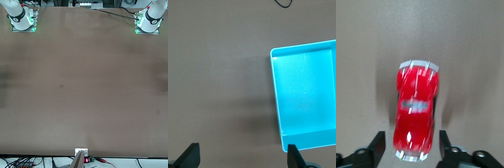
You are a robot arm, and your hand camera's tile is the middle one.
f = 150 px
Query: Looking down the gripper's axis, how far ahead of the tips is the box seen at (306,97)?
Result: Roughly 38.4cm
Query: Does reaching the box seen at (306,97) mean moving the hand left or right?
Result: Right
